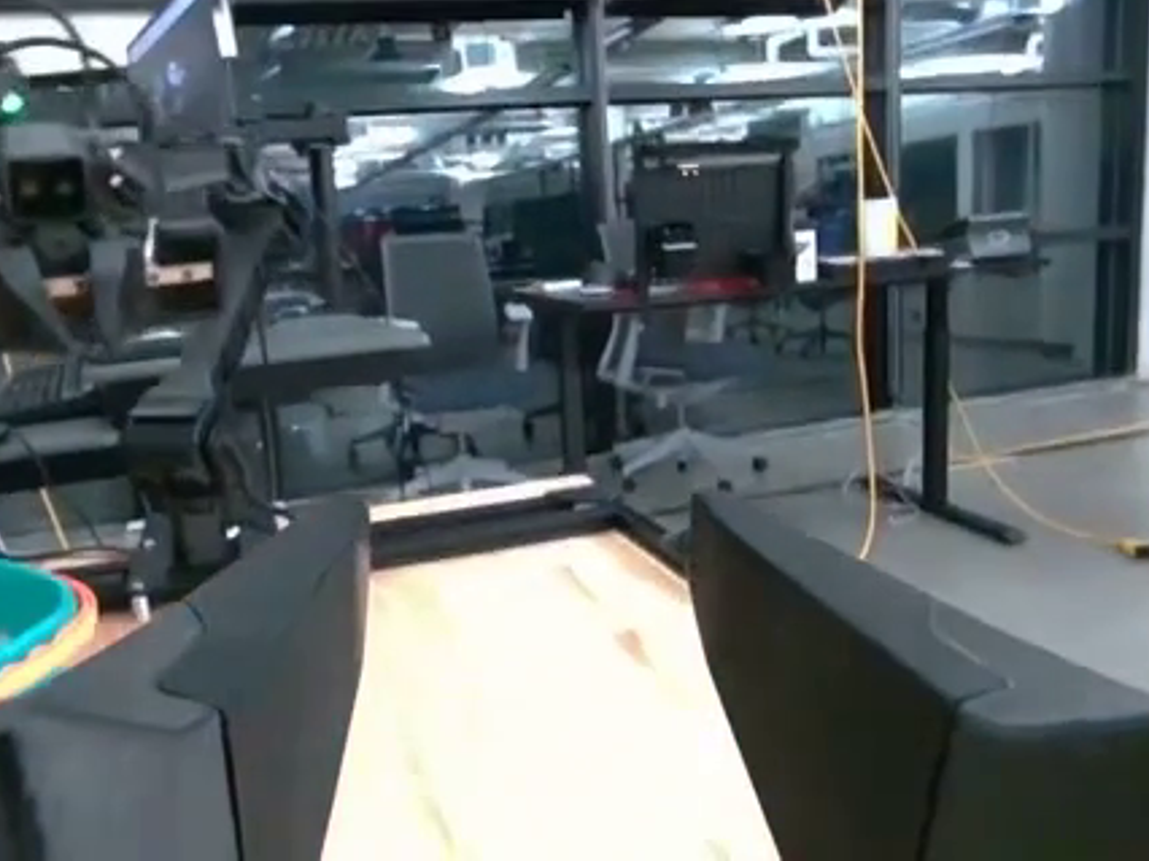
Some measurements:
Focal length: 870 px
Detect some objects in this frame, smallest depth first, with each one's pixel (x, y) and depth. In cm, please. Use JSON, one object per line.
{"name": "black computer monitor", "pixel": [734, 198], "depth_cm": 232.4}
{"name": "gray office chair", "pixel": [440, 282], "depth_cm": 329.9}
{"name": "gray office chair", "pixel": [670, 360], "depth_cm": 344.5}
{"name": "black computer monitor", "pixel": [556, 236], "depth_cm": 373.2}

